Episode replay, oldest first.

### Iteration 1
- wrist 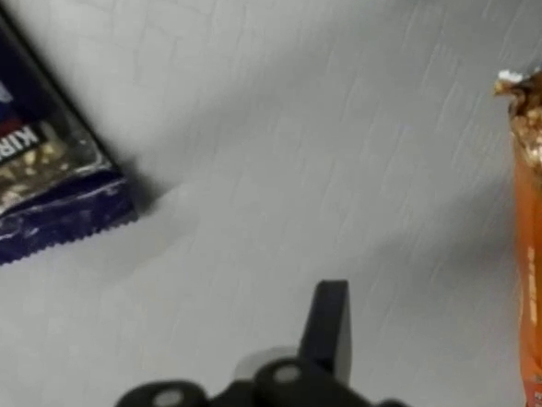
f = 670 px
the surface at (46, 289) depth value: 236 mm.
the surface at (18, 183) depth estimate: 201 mm.

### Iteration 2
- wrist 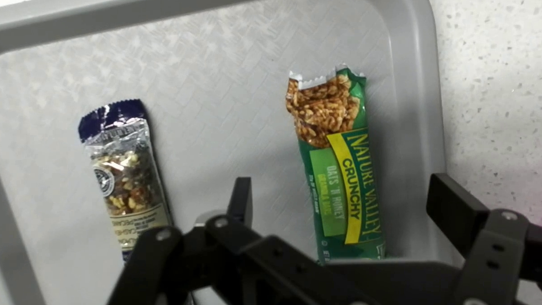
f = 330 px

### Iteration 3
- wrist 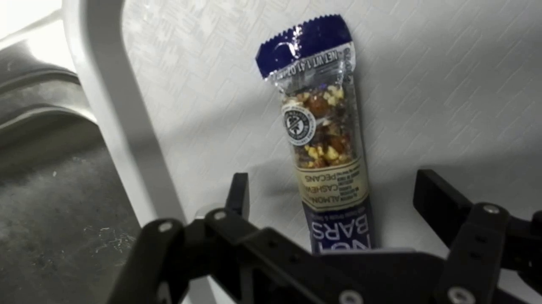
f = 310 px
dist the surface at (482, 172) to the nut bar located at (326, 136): 87 mm.
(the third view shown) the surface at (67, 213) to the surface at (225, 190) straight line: 308 mm.
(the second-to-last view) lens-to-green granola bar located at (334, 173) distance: 181 mm.
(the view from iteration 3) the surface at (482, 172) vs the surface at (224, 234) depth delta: 60 mm.
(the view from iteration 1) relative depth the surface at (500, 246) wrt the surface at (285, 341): -34 mm.
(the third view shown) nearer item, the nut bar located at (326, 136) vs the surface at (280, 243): The surface at (280, 243).
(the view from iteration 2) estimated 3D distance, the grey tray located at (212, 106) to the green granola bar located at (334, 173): 85 mm.
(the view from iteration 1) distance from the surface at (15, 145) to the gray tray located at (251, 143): 60 mm.
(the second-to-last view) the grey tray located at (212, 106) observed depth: 205 mm.
